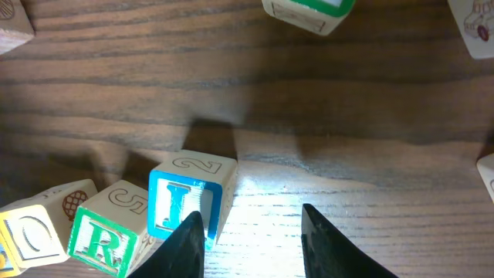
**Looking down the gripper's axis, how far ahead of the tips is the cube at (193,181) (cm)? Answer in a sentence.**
Counting only the direction the gripper points, the cube at (193,181) is ahead of the jaw tips by 1.1 centimetres.

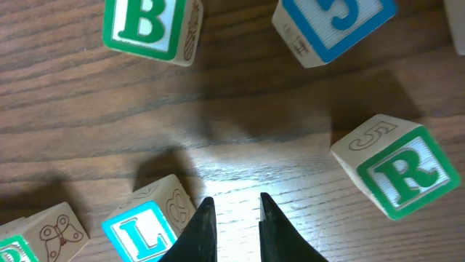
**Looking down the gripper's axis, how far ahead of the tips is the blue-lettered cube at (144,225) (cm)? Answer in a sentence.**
Counting only the direction the gripper points, the blue-lettered cube at (144,225) is ahead of the jaw tips by 0.6 centimetres.

